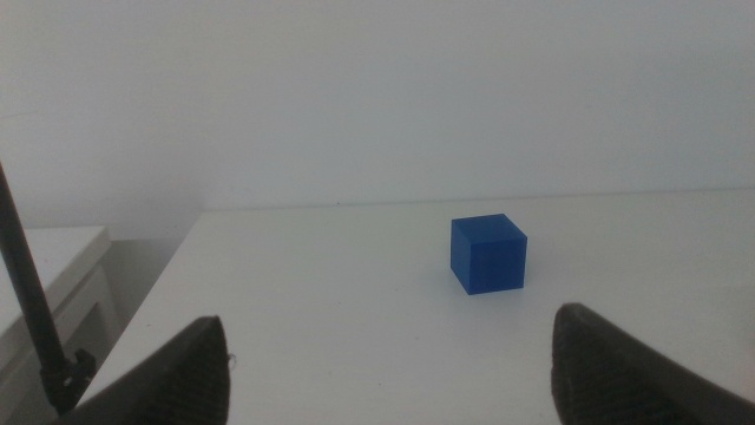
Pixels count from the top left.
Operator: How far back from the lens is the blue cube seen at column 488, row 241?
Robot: 444 millimeters
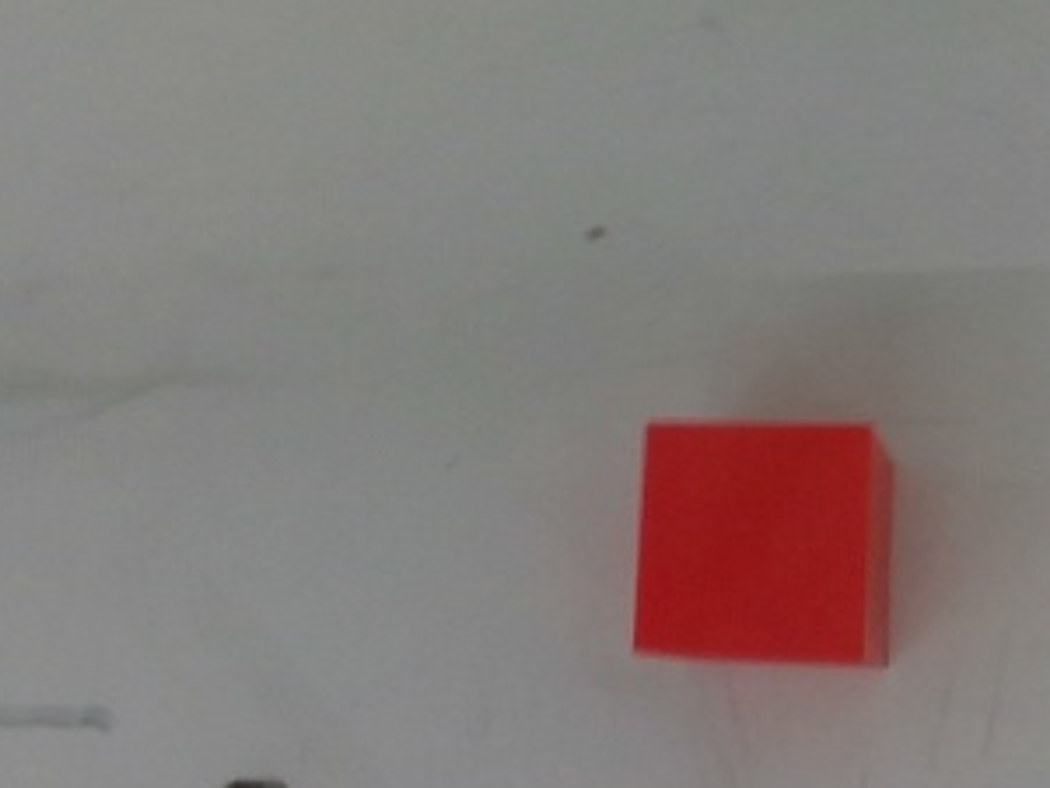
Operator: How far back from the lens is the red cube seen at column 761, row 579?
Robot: 331 millimeters
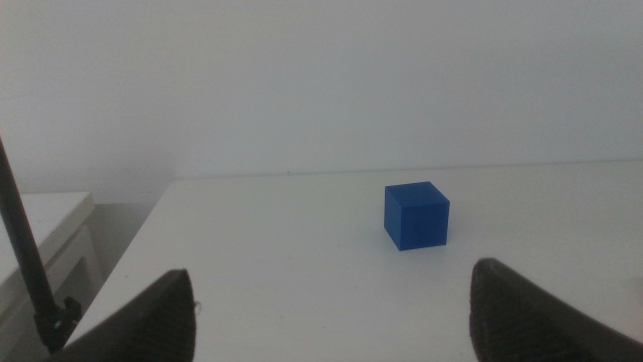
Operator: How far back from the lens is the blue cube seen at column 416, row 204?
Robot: 446 millimeters
